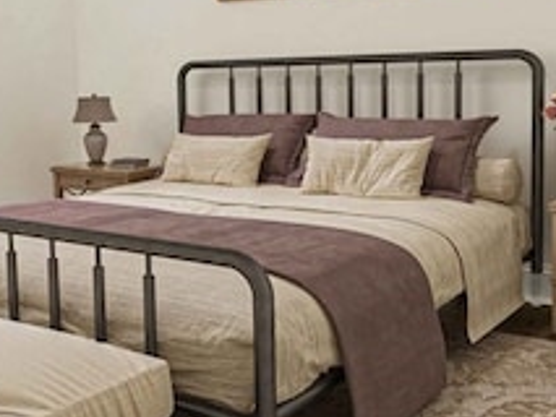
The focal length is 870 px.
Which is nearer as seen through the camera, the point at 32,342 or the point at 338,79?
the point at 32,342

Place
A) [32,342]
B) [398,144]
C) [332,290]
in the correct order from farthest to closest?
[398,144], [332,290], [32,342]

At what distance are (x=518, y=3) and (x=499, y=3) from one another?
0.08 meters

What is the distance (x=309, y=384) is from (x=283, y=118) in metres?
2.12

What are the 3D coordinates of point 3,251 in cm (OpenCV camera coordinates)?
(-85, 13, 262)

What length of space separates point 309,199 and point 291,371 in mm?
1474

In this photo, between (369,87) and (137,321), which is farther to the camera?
(369,87)

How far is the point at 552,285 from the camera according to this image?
3604mm

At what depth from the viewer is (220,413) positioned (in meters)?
2.12

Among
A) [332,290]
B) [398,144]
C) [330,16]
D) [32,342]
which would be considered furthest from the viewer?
[330,16]

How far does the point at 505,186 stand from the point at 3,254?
80.3 inches

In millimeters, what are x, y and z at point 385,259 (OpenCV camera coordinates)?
(307, 145, 2646)

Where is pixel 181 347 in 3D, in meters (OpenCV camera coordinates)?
(-0.24, 0.34, 2.13)

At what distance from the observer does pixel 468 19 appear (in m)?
3.94

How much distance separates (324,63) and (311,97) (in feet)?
0.73

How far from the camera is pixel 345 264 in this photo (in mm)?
2485

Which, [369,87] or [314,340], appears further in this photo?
[369,87]

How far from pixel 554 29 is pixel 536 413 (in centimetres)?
174

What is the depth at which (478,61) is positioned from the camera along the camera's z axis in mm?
3933

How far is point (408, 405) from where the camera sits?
2.54 metres

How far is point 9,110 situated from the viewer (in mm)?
4770

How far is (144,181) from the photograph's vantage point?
177 inches

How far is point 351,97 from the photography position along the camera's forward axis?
13.8ft
